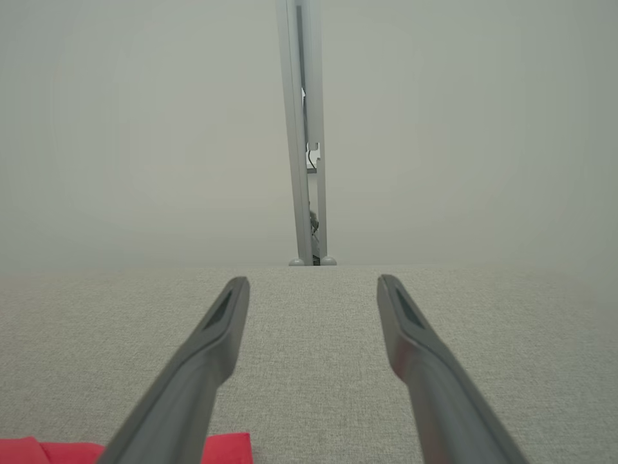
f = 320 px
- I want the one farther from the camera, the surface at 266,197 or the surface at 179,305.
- The surface at 266,197
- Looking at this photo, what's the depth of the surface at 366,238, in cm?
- Around 72.5 centimeters
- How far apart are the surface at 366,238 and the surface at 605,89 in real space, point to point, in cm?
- Around 51.7 centimeters
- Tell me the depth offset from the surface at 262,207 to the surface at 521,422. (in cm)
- Around -50.4 centimeters
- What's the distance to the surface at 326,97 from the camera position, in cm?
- Around 63.1 centimeters
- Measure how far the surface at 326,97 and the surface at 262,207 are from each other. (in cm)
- Around 25.6 centimeters
